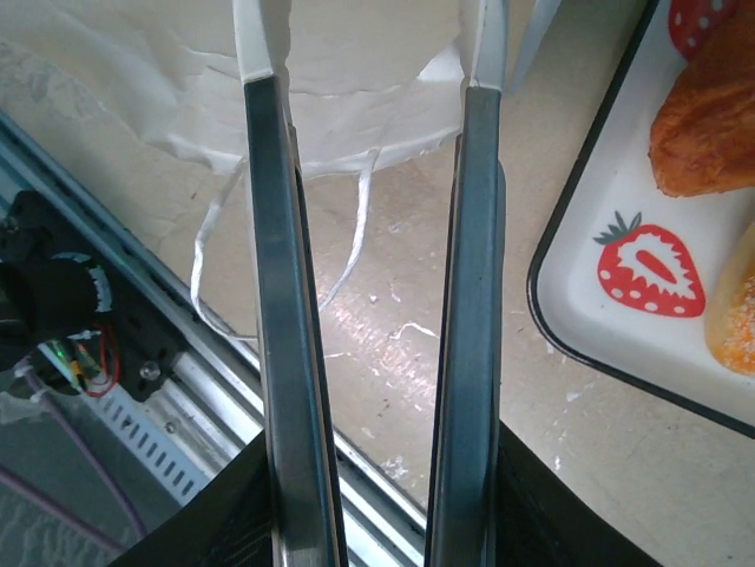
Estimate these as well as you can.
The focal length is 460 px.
How far forward is the white strawberry-print tray @ (x=628, y=265), measured from the fingertips along where the gripper points, in cm? Tell me briefly. -> Approx. 16.5 centimetres.
The white strawberry-print tray @ (x=628, y=265): left or right of the hand? Tell me briefly. -> My answer: right.
